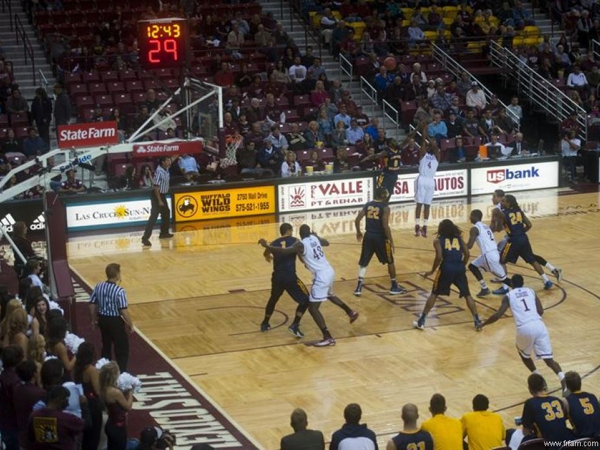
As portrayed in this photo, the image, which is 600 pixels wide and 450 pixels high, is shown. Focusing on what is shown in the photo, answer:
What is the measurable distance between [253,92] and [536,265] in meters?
12.2

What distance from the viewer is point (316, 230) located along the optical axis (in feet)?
77.8

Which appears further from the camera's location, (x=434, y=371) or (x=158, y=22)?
(x=158, y=22)

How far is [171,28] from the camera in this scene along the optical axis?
58.3ft

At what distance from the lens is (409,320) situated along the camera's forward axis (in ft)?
56.0

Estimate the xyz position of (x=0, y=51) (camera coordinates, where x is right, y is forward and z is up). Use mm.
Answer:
(-7461, 28397, 4321)

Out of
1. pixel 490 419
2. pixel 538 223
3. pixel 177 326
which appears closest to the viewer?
pixel 490 419

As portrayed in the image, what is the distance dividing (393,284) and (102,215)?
7.99 meters

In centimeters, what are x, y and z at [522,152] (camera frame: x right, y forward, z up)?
(551, 2822, 179)

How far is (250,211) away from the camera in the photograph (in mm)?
25246

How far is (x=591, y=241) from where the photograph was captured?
22019 millimetres

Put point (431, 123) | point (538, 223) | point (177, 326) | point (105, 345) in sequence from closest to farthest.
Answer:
point (105, 345) → point (177, 326) → point (538, 223) → point (431, 123)

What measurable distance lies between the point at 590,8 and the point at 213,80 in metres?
13.6

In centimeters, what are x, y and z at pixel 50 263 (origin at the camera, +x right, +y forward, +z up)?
(-341, 1557, -53)

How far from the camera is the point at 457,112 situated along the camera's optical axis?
96.1 ft

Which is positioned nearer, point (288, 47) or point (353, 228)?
point (353, 228)

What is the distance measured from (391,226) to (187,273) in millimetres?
5416

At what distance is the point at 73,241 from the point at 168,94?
475 cm

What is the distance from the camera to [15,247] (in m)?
15.8

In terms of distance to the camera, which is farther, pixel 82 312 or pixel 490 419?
pixel 82 312

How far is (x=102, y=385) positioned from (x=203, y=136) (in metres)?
8.69

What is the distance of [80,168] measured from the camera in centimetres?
2669

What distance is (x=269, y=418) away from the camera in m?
13.2
